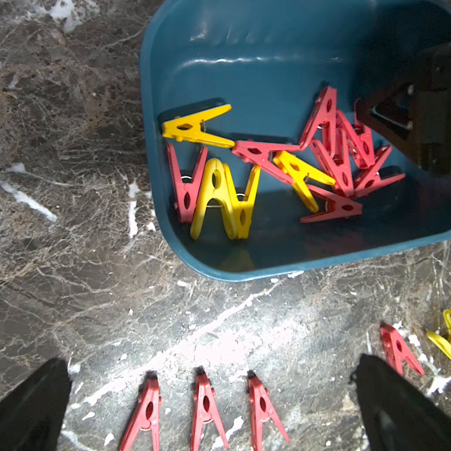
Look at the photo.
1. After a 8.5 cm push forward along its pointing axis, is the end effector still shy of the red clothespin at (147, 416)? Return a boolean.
false
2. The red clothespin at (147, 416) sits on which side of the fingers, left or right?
left
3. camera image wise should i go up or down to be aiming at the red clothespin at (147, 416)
down
